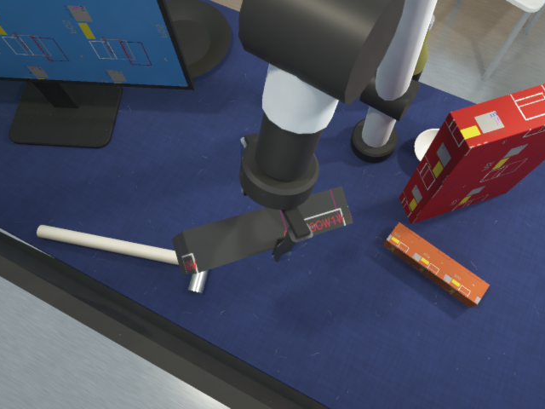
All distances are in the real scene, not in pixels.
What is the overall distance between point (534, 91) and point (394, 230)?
326 mm

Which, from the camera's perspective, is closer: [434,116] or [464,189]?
[464,189]

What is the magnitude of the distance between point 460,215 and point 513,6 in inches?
77.03

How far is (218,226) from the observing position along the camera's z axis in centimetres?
42.2

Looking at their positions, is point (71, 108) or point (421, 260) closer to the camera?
point (421, 260)

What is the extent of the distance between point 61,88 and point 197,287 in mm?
493

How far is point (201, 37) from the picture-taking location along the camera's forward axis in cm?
103.1

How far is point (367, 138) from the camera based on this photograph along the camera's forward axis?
2.814 ft

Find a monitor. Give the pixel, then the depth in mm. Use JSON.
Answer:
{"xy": [59, 58], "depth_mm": 794}

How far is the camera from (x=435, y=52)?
2.15 meters

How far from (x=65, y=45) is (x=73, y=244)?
359mm

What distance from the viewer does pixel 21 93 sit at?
1.00m

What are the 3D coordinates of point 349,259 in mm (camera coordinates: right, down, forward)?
(147, 105, 827)

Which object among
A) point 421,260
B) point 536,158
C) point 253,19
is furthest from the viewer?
point 421,260

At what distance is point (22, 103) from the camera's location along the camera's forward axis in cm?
97.7

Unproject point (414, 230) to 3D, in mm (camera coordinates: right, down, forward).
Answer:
(276, 51, 841)

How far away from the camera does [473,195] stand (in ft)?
2.61

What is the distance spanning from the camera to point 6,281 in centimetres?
182.5

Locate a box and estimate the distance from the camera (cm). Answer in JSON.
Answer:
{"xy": [497, 145], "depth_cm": 58.3}
